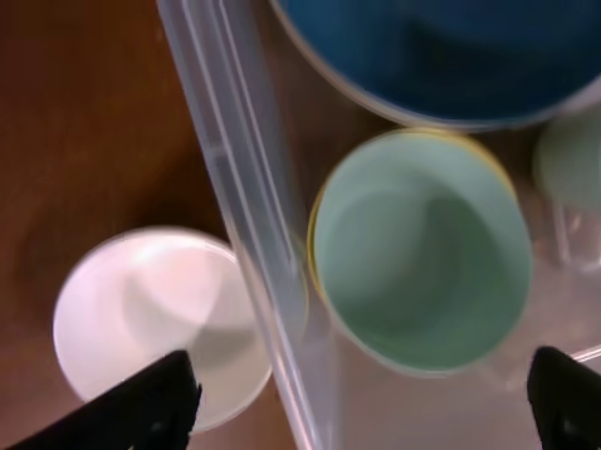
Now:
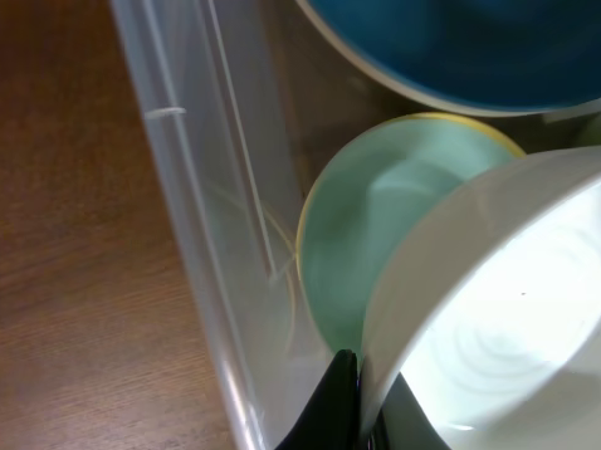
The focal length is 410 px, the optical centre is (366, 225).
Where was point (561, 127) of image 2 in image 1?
[524, 130]
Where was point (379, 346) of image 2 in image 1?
moved
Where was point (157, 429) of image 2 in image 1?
hidden
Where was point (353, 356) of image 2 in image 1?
on the gripper
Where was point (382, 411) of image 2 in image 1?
on the gripper
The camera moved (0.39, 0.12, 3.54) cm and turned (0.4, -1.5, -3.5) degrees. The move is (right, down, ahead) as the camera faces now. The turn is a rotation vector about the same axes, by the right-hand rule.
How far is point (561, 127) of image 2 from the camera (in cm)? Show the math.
In image 1: (524, 130)
Lens distortion: small
With the camera's turn undone = (524, 130) rotated by (-0.4, 1.5, 3.5) degrees = (542, 142)
Disparity in x = 542 - 561 = -19 px
Pixels from centre = 542 - 366 = 176 px
Depth = (focal length * move right - pixels from centre * move ahead) / disparity = (410 * 0.39 - 176 * 3.54) / (-19) = (159.9 - 623.04) / (-19) = -463.14 / (-19) = 24.4 cm
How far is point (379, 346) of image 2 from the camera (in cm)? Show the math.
In image 1: it moved, so can't triangulate
Estimated depth ~ 8.4 cm
